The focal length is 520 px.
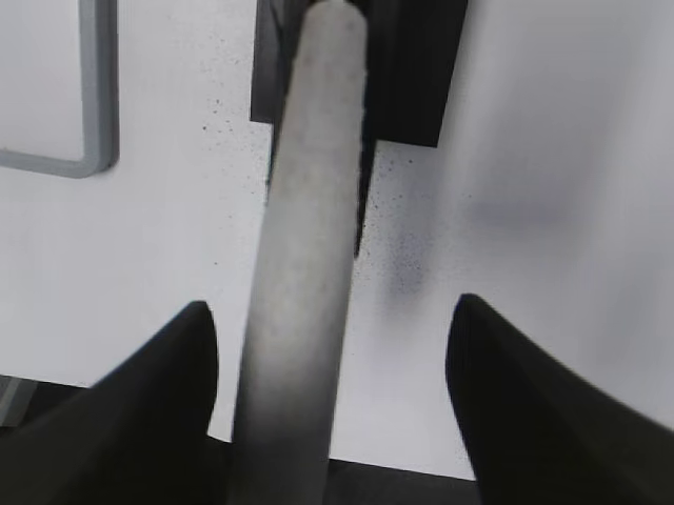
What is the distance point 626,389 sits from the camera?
0.840 ft

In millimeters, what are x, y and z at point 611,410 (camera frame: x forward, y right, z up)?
(75, 39, -26)

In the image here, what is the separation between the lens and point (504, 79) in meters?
0.20

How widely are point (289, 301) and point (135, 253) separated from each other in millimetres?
183

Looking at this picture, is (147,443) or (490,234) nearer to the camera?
(147,443)

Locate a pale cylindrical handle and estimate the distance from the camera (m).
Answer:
(306,264), 0.080 m

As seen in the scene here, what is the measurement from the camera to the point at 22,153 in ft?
0.72

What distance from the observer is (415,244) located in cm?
23.1

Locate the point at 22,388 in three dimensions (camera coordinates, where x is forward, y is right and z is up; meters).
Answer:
(0.282, -0.171, -0.085)

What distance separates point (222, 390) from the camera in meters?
0.27

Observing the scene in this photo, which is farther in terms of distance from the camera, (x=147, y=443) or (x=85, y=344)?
(x=85, y=344)

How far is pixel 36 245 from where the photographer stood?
243mm

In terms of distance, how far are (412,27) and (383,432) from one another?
20.3cm

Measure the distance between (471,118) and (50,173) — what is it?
0.582ft

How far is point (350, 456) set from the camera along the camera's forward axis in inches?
11.29

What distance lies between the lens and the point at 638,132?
0.20 metres

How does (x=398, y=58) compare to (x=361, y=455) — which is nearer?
(x=398, y=58)

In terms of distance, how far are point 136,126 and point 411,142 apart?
0.11 m
